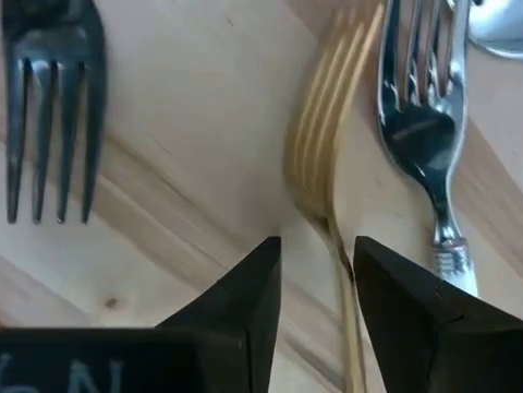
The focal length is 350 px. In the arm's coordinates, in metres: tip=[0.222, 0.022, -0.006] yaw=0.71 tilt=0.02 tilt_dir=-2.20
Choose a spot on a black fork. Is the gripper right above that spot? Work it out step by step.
Black fork: pixel (49, 99)
Going straight down, the gripper lands at: (327, 248)
Error right in the image ≈ -0.077 m
Error up in the image ≈ 0.045 m
Image right, in the arm's axes = (cos(yaw), sin(yaw)) = (cos(0.71), sin(0.71)) = (0.758, 0.652)
Image up, in the arm's axes = (-sin(yaw), cos(yaw)) = (-0.652, 0.758)
Move = error right × image right + error up × image up = -0.077 × (0.758, 0.652) + 0.045 × (-0.652, 0.758) = (-0.088, -0.016) m
Goal = tip + move = (0.222, 0.022) + (-0.088, -0.016) = (0.134, 0.006) m
Distance to move = √((-0.088)² + (-0.016)²) = 0.089 m
Lined up (within 0.02 m)? 0.089 ≥ 0.02, so no
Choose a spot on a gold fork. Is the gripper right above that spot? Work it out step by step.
Gold fork: pixel (321, 164)
Going straight down, the gripper lands at: (327, 248)
Error right in the image ≈ -0.003 m
Error up in the image ≈ 0.029 m
Image right, in the arm's axes = (cos(yaw), sin(yaw)) = (cos(0.71), sin(0.71)) = (0.758, 0.652)
Image up, in the arm's axes = (-sin(yaw), cos(yaw)) = (-0.652, 0.758)
Move = error right × image right + error up × image up = -0.003 × (0.758, 0.652) + 0.029 × (-0.652, 0.758) = (-0.021, 0.020) m
Goal = tip + move = (0.222, 0.022) + (-0.021, 0.020) = (0.201, 0.042) m
Distance to move = √((-0.021)² + 0.020²) = 0.029 m
Lined up (within 0.02 m)? 0.029 ≥ 0.02, so no
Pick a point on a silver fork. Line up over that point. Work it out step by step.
Silver fork: pixel (422, 121)
Going straight down, the gripper lands at: (327, 248)
Error right in the image ≈ 0.024 m
Error up in the image ≈ 0.040 m
Image right, in the arm's axes = (cos(yaw), sin(yaw)) = (cos(0.71), sin(0.71)) = (0.758, 0.652)
Image up, in the arm's axes = (-sin(yaw), cos(yaw)) = (-0.652, 0.758)
Move = error right × image right + error up × image up = 0.024 × (0.758, 0.652) + 0.040 × (-0.652, 0.758) = (-0.008, 0.046) m
Goal = tip + move = (0.222, 0.022) + (-0.008, 0.046) = (0.214, 0.068) m
Distance to move = √((-0.008)² + 0.046²) = 0.047 m
Lined up to begin with (within 0.02 m)? 0.047 ≥ 0.02, so no
